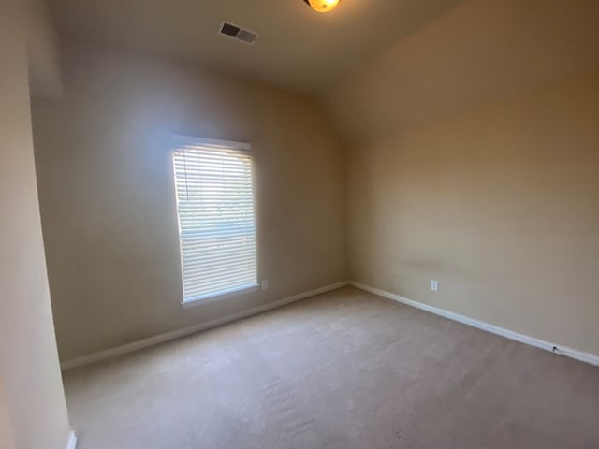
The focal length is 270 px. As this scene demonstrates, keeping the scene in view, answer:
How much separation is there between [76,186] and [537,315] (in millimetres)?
4313

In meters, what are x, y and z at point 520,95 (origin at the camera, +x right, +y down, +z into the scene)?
(2.05, -1.19, 2.50)

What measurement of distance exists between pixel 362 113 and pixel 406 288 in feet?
7.84

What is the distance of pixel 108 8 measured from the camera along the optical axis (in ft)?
6.53

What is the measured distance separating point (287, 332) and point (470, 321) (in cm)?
201

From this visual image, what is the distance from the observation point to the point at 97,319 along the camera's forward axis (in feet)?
8.05

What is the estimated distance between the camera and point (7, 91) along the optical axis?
1.15m

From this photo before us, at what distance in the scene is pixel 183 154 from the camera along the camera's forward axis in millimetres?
2793

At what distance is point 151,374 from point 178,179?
1.79 metres

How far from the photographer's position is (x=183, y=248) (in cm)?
285

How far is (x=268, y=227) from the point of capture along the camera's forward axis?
11.3 ft

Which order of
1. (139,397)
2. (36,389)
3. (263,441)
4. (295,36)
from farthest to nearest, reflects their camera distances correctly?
(295,36)
(139,397)
(263,441)
(36,389)

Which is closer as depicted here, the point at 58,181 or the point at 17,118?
the point at 17,118

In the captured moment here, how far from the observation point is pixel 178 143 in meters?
2.75

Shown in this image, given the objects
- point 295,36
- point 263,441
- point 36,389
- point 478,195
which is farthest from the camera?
point 478,195

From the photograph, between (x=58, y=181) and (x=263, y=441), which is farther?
(x=58, y=181)

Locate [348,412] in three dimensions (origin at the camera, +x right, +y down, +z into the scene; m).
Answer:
(0.33, 1.25, 1.80)

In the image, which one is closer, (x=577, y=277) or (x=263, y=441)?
(x=263, y=441)

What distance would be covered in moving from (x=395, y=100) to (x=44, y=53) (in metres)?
3.16

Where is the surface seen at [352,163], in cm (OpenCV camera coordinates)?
(81, -94, 416)

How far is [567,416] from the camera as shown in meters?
1.72

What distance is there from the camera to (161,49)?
8.14 ft

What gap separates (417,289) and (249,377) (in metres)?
2.35
